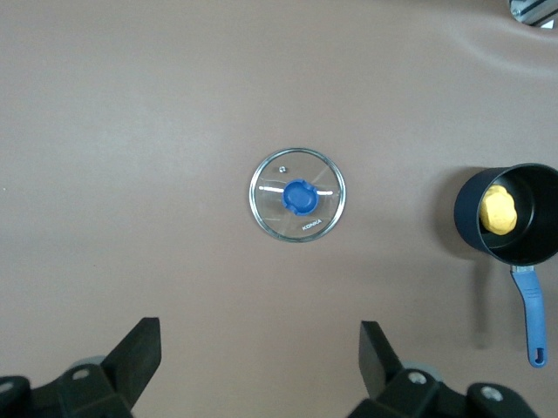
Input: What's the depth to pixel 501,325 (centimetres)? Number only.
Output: 64.3
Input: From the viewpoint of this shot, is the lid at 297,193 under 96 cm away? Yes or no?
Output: Yes.
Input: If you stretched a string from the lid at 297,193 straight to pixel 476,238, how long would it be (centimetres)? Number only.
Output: 30.7
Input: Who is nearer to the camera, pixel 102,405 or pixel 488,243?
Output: pixel 102,405
